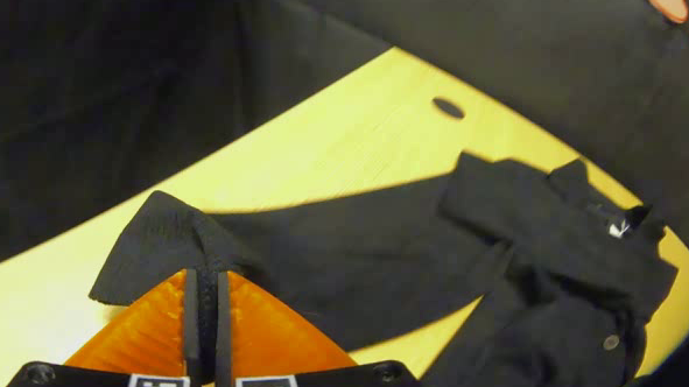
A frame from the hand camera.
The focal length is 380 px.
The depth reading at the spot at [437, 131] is 43.3 centimeters.
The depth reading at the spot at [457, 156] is 40.5 centimeters.
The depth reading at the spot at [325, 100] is 39.8 centimeters.
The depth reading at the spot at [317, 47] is 69.8 centimeters.
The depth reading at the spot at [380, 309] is 24.6 centimeters.
